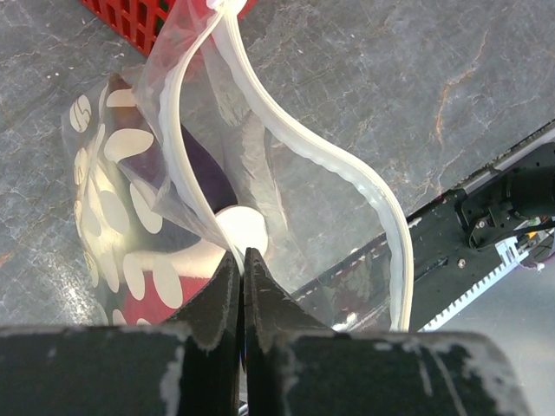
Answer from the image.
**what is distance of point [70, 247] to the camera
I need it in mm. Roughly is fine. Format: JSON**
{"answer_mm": 316}

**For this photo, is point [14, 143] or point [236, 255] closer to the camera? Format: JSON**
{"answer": "point [236, 255]"}

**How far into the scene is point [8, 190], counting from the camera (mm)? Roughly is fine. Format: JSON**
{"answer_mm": 300}

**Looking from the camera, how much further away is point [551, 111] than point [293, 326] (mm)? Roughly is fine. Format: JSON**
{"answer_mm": 487}

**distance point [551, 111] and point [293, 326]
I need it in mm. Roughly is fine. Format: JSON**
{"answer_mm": 642}

